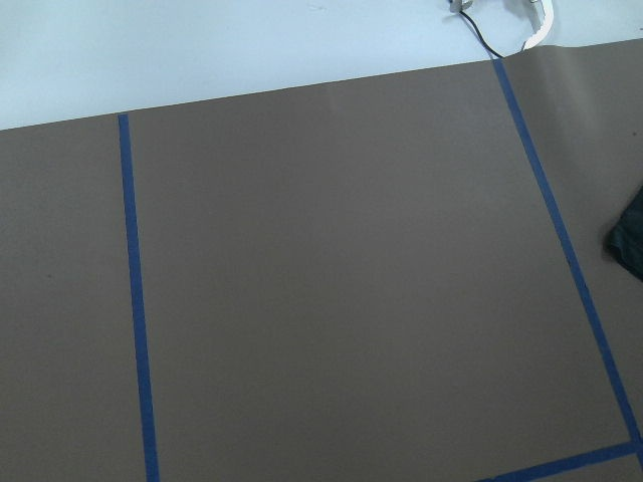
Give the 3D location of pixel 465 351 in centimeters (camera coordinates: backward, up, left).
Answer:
(-41.5, -9.6, -12.8)

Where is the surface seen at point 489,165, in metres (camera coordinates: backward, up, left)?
(-0.475, 0.080, -0.170)

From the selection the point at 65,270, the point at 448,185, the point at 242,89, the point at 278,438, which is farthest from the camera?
the point at 242,89

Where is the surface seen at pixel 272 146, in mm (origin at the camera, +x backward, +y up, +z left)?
(-468, 98, 49)

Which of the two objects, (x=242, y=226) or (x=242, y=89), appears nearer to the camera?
(x=242, y=226)

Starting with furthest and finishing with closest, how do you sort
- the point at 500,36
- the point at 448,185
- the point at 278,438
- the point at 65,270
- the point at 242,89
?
1. the point at 500,36
2. the point at 242,89
3. the point at 448,185
4. the point at 65,270
5. the point at 278,438

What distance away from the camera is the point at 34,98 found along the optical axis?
59.0 centimetres

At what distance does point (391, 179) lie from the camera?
464 millimetres

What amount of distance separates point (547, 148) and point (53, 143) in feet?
1.629

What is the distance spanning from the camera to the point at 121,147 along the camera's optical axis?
0.459 m

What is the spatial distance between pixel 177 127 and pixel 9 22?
1.183ft

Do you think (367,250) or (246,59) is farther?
(246,59)

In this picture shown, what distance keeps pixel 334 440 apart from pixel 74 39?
599mm

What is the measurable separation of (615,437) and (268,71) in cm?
55.7

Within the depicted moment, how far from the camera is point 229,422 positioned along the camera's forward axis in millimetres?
387

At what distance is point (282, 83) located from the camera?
617mm

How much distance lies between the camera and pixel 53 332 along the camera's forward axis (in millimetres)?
401

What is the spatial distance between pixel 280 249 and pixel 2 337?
0.249m

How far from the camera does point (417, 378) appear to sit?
1.332ft

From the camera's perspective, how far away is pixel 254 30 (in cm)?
64.0

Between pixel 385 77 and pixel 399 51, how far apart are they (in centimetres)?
16.9

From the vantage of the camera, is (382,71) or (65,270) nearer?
(65,270)

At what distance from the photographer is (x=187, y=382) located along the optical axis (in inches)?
15.55
